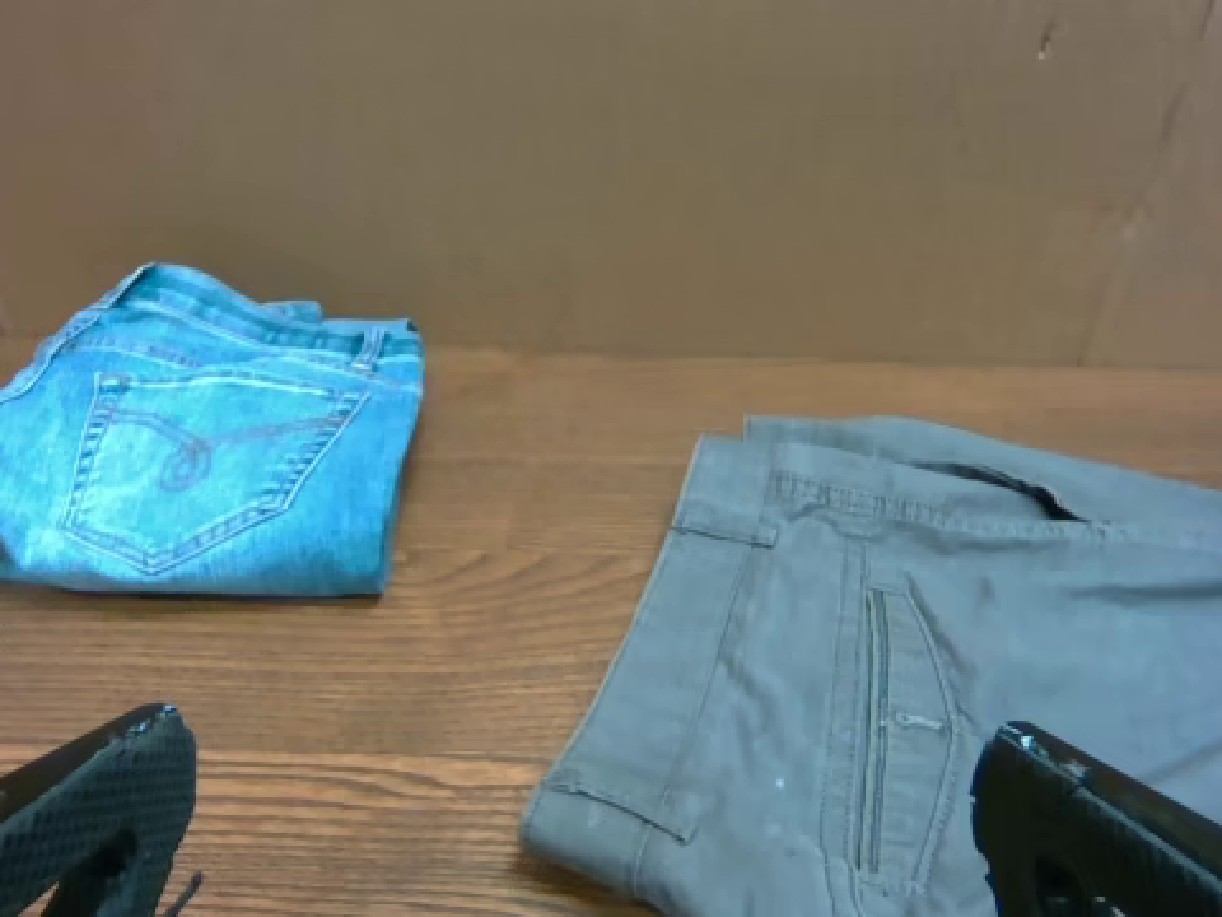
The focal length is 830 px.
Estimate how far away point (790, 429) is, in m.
0.47
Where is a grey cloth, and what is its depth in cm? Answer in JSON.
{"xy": [930, 582], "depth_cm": 37.2}
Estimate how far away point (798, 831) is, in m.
0.27
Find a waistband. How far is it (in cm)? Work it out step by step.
Position in the image: (171, 289)
Endpoints: (124, 282), (421, 353)
Size in the image = √((421 − 124)² + (353 − 282)²) = 305 px
Real size ≈ 19.3 cm
Depth = focal length × real size ÷ size in the image = 830 × 19.3 ÷ 305 = 52.5 cm
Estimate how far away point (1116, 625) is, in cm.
35.4
